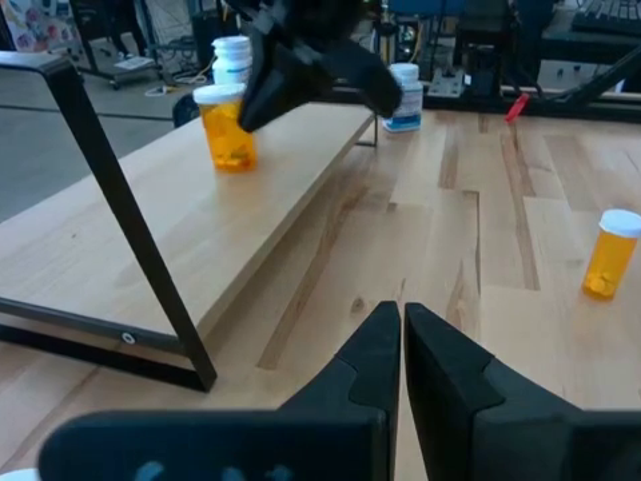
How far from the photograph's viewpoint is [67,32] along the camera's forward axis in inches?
144.47

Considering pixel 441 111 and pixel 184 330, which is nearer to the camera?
pixel 184 330

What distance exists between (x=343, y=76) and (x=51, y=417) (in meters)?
0.300

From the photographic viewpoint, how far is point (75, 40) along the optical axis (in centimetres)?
372.8

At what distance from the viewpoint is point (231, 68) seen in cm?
53.3

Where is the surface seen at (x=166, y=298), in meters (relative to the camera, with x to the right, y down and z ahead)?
(-0.079, 0.030, 0.232)

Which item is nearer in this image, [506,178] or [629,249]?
[629,249]

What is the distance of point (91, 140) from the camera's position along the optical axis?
166 millimetres

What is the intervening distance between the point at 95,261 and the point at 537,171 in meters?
0.509

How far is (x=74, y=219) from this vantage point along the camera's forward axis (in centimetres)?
38.3

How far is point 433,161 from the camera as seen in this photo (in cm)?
58.1

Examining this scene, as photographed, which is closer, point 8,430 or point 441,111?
point 8,430

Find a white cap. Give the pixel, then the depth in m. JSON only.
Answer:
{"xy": [218, 94], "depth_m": 0.429}

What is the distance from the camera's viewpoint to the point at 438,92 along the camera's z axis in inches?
29.70

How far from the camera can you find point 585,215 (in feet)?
1.459

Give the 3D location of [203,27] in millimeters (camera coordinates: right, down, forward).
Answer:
(-851, -1569, 3275)

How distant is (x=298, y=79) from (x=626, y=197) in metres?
0.412

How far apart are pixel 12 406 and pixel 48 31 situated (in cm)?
417.4
